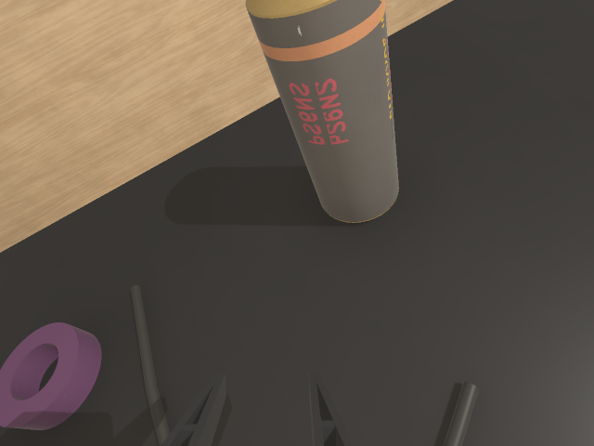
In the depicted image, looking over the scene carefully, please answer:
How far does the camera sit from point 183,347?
0.649 ft

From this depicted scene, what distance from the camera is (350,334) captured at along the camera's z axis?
0.174 meters

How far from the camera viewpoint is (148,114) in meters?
0.551

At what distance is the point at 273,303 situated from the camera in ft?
0.647

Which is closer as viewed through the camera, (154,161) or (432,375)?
(432,375)

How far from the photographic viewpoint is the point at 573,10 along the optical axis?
0.270 metres

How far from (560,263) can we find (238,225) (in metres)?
0.191

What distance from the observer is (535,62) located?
248mm

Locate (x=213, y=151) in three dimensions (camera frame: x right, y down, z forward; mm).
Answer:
(-77, -66, 304)

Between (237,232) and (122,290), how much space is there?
0.305 feet

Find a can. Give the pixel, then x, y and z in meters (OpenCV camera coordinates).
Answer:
(335, 97), at (0.016, -0.052, 0.136)

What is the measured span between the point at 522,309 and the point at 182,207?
239mm

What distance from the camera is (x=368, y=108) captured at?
5.71 inches

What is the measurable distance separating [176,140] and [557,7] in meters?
0.546

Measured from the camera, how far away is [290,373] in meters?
0.171

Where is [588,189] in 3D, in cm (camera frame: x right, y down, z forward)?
(16.0, -1.9, 18.1)

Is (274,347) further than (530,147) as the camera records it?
No
